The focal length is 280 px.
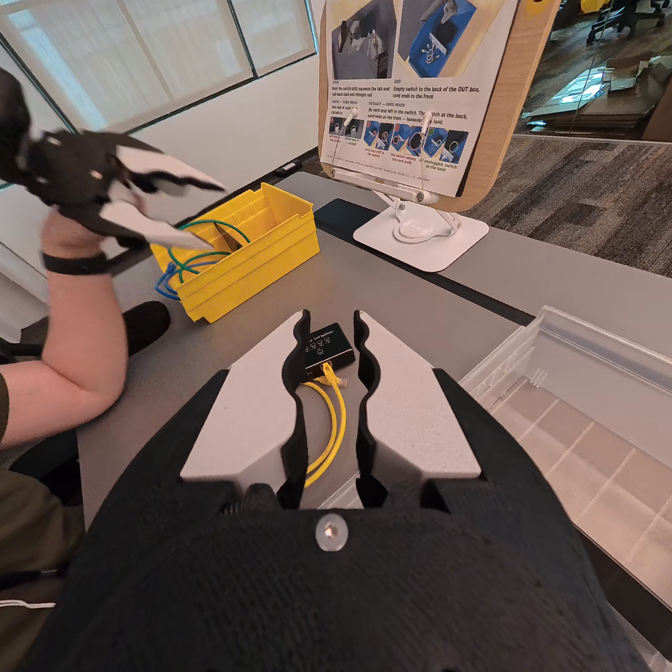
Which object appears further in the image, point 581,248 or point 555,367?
point 581,248

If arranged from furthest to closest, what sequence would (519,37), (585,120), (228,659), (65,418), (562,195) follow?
1. (585,120)
2. (562,195)
3. (65,418)
4. (519,37)
5. (228,659)

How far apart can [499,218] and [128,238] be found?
1916mm

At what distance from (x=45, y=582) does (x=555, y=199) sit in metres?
2.36

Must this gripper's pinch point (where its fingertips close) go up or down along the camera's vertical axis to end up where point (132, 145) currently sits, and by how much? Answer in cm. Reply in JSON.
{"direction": "up", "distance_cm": 18.4}

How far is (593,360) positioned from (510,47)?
1.000 ft

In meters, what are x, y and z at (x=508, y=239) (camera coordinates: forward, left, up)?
(0.489, -0.299, 0.167)

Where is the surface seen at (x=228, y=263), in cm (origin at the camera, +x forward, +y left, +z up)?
(47.8, 18.3, 12.3)

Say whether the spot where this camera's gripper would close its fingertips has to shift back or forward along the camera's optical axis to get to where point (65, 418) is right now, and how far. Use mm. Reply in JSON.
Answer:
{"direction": "forward", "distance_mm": 262}

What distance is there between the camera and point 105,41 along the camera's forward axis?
1.96 m

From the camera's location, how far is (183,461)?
6.7 cm

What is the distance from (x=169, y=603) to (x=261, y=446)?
31mm

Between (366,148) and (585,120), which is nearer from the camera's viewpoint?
(366,148)

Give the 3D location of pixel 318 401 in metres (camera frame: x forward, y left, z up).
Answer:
(0.379, 0.023, -0.088)

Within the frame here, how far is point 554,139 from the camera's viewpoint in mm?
2104

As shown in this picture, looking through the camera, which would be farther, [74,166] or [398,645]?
[74,166]

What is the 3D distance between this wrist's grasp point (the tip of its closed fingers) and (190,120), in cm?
314.2

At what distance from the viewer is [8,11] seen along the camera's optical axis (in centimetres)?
168.3

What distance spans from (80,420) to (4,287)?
2601mm

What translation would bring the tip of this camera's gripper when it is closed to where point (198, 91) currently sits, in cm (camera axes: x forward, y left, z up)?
(222.5, 115.7, 204.8)

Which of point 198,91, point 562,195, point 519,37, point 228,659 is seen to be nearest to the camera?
point 228,659

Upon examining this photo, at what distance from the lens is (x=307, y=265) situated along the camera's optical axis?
57.9 centimetres

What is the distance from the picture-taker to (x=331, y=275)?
0.54 m

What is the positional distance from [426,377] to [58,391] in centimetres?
54.0

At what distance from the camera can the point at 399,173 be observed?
1.297 feet

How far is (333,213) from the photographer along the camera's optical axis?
0.69m

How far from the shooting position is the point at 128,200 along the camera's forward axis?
12.30 inches
